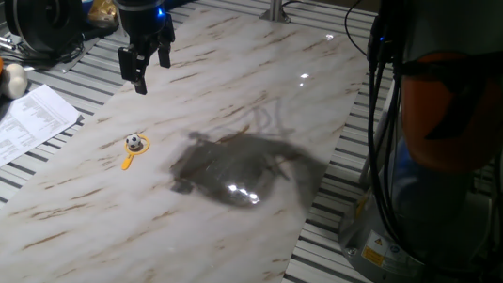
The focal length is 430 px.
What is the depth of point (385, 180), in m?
0.693
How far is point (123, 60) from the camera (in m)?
0.740
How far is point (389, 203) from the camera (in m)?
0.684
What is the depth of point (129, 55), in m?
0.726
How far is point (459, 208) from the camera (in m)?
0.653
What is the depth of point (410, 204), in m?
0.662
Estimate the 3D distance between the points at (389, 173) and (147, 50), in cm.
45.7
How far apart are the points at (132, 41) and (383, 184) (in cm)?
48.2
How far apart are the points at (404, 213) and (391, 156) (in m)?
0.094
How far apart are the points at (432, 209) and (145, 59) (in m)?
0.528
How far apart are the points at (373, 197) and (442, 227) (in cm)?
10.9
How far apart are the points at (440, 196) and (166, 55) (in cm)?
53.9
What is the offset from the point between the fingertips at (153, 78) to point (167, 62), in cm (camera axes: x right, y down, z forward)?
2.6, -3.4, 1.4
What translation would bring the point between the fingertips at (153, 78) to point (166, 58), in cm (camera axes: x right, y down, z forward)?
2.5, -4.0, 0.8
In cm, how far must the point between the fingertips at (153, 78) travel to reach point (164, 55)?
5.0
